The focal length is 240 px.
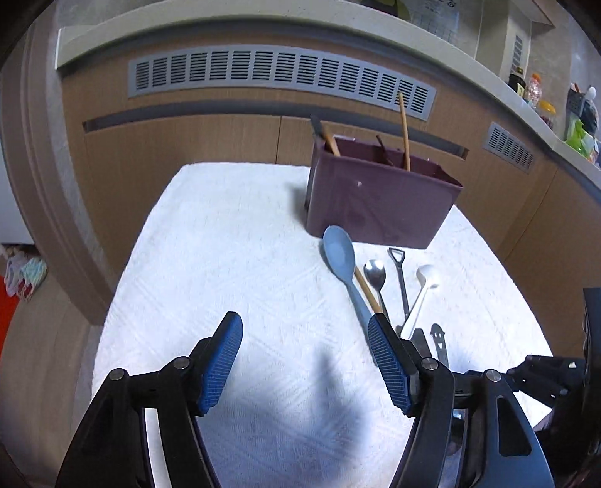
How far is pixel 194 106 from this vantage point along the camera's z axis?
1.147 feet

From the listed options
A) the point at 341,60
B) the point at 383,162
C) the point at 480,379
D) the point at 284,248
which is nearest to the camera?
the point at 480,379

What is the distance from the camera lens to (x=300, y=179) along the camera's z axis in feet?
1.315

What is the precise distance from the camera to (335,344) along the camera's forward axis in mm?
183

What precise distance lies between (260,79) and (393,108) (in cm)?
25.1

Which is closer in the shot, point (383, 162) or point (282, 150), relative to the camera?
point (383, 162)

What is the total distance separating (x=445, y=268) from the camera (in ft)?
0.913

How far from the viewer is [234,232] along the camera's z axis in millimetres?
268

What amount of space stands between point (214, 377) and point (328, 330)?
13.4 centimetres

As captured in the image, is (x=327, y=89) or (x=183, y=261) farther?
(x=327, y=89)

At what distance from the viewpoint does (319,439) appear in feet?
0.399

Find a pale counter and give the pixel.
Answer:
(241, 26)

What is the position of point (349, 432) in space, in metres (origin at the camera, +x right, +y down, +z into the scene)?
(0.034, 0.133, 0.127)

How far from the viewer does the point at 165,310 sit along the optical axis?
0.585 ft

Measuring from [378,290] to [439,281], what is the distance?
0.090m

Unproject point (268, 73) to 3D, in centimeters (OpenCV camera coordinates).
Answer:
(-5.5, -29.0, 32.4)

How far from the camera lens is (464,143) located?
42.4 centimetres

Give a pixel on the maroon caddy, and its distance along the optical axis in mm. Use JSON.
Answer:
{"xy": [380, 200], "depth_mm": 247}

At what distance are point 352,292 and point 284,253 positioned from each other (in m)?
0.084
